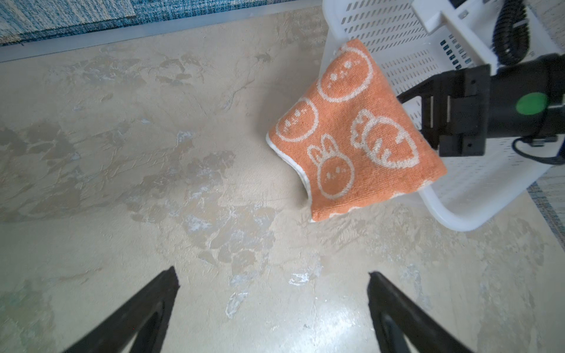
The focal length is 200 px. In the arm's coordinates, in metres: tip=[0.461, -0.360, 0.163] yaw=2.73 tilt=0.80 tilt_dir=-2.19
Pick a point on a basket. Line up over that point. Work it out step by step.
Basket: at (477, 214)
Going straight down, the gripper lands at: (243, 259)
Gap right in the picture ≈ 0.209 m
Gap up in the picture ≈ 0.040 m
Picture right, in the arm's axes = (cos(yaw), sin(yaw)) = (cos(2.73), sin(2.73)) = (-0.916, 0.400)
Picture up, in the arm's axes = (-sin(yaw), cos(yaw)) = (-0.400, -0.916)
Move = gap right * picture right + gap up * picture up = 0.209 * (-0.916, 0.400) + 0.040 * (-0.400, -0.916) = (-0.207, 0.047) m
Goal = tip + move = (0.461, -0.360) + (-0.207, 0.047) = (0.254, -0.313) m
Length of the move = sqrt((-0.207)^2 + 0.047^2) = 0.212 m
Lined up before moving (within 0.02 m)? 0.212 >= 0.02, so no
